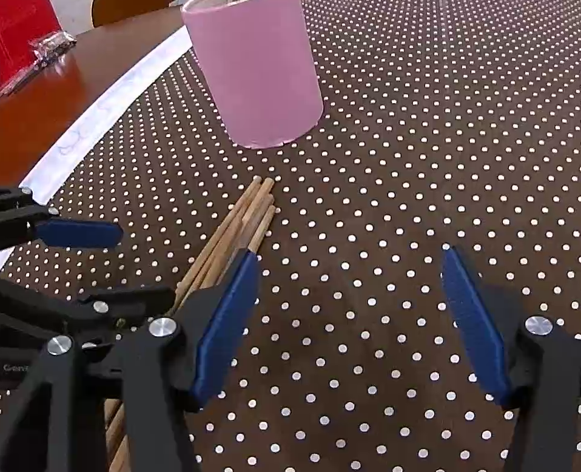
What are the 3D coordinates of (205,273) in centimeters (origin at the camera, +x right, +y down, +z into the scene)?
(-4.6, 2.1, 20.0)

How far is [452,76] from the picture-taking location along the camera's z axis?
27.1cm

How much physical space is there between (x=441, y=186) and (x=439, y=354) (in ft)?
0.338

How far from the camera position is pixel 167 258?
0.756ft

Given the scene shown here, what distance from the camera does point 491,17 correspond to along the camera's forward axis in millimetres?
322

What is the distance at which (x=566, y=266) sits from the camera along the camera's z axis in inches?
6.13

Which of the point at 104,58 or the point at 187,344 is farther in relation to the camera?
the point at 104,58

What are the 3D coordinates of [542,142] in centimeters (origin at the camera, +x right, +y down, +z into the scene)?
(16.8, -5.7, 20.6)

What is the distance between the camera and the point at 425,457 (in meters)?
0.130

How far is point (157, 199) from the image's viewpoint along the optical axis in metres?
0.267

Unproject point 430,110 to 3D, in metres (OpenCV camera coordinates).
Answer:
(0.103, -0.091, 0.251)

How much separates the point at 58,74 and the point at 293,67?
63.5cm

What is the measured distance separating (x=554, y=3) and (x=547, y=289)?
0.417 m

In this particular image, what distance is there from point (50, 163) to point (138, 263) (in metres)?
0.227

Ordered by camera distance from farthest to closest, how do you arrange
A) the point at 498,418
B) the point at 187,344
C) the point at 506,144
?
1. the point at 506,144
2. the point at 498,418
3. the point at 187,344

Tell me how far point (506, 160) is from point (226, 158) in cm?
19.8

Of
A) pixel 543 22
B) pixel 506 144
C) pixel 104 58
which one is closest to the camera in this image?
pixel 506 144

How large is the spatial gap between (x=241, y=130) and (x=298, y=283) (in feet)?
0.419

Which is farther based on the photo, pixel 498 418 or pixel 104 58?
pixel 104 58

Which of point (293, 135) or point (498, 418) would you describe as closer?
point (498, 418)

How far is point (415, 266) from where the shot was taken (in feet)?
0.607

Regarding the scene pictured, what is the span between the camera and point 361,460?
5.37 inches

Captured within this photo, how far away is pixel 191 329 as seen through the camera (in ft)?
0.283
